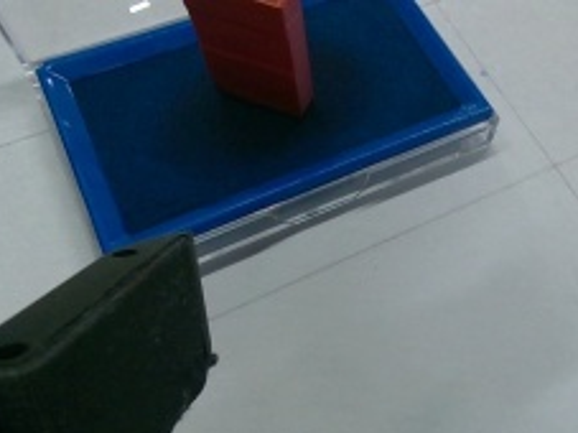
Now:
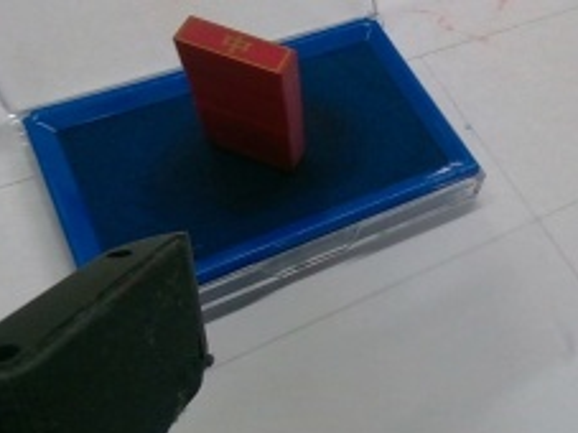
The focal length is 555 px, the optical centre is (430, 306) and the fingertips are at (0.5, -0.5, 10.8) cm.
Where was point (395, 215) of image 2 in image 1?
[406, 161]
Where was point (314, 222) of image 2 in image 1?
[324, 167]
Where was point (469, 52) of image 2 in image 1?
out of view
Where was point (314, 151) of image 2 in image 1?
[323, 96]
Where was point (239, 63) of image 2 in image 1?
[241, 2]
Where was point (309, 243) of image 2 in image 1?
[319, 188]
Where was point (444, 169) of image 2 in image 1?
[456, 112]
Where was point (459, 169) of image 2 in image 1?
[471, 112]
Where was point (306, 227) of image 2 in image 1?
[317, 172]
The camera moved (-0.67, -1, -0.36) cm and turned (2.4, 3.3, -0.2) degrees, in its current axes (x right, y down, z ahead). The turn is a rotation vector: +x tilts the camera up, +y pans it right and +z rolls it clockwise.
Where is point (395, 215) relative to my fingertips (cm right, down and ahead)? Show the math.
Same point in image 1: (406, 161)
Lens distortion: small
Without the rotation = (406, 161) rotated by (-2.4, -3.3, 0.2) degrees = (375, 185)
Disparity in y = 185 - 215 = -30 px
Pixels from centre = 185 - 306 = -121 px
Depth = (focal length · move down - pixels from centre · move ahead) / disparity = (555 · (-1) - (-121) · (-0.36)) / (-30) = (-555 - 43.56) / (-30) = -598.56 / (-30) = 20.0 cm
Right of the camera = (x - centre x) · depth / focal length = (395 - 430) · 20.0 / 555 = -1.3 cm
Down from the camera = (y - centre y) · depth / focal length = (215 - 306) · 20.0 / 555 = -3.3 cm
Offset = (right, down, depth) - fingertips = (-1.3, -3.3, 20.0) - (0.5, -0.5, 10.8) = (-1.8, -2.8, 9.2) cm
Would closing now pinch that exact spot? no
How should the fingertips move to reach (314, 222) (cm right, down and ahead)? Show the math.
Same point in image 1: (324, 167)
Lens distortion: small
Without the rotation = (324, 167) rotated by (-2.4, -3.3, 0.2) degrees = (292, 189)
Disparity in y = 189 - 222 = -33 px
Pixels from centre = 189 - 306 = -117 px
Depth = (focal length · move down - pixels from centre · move ahead) / disparity = (555 · (-1) - (-117) · (-0.36)) / (-33) = (-555 - 42.12) / (-33) = -597.12 / (-33) = 18.1 cm
Right of the camera = (x - centre x) · depth / focal length = (314 - 430) · 18.1 / 555 = -3.8 cm
Down from the camera = (y - centre y) · depth / focal length = (222 - 306) · 18.1 / 555 = -2.7 cm
Offset = (right, down, depth) - fingertips = (-3.8, -2.7, 18.1) - (0.5, -0.5, 10.8) = (-4.3, -2.2, 7.3) cm
Would closing now pinch that exact spot? no
